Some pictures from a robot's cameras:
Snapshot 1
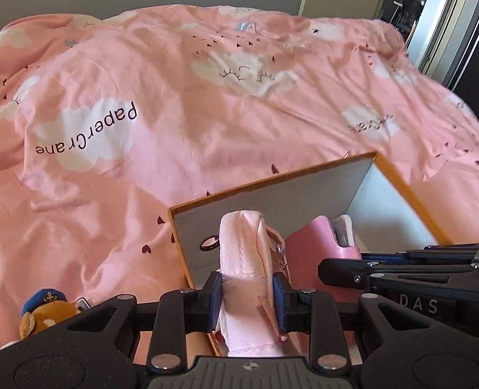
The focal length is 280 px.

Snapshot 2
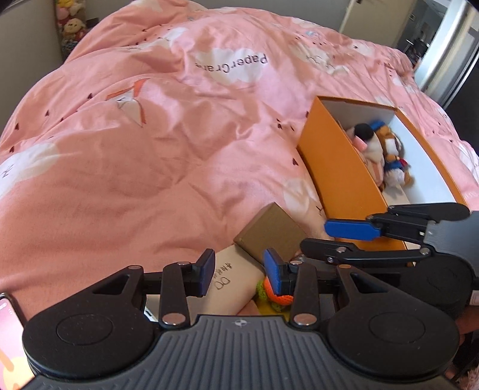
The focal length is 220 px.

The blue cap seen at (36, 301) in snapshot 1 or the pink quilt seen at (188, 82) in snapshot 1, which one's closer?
blue cap
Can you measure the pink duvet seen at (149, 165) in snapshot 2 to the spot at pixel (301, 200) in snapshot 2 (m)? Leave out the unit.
0.208
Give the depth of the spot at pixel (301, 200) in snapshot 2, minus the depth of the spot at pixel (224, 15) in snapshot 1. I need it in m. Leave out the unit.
-0.564
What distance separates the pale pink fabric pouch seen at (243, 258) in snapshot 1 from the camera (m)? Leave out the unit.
0.146
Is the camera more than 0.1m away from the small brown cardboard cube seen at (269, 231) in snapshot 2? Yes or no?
yes
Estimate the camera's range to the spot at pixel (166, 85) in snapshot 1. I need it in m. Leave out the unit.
0.406
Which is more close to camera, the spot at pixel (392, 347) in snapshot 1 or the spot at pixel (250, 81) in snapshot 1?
spot at pixel (392, 347) in snapshot 1
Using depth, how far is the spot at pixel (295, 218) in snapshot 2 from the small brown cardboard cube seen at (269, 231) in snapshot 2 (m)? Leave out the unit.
0.063
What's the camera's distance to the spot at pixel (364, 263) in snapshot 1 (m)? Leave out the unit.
0.155
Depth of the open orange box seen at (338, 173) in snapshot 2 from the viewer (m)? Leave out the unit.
0.283
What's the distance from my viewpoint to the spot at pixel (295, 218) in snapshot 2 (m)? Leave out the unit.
0.288
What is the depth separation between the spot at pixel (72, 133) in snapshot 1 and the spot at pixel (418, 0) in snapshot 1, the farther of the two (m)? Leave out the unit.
2.716
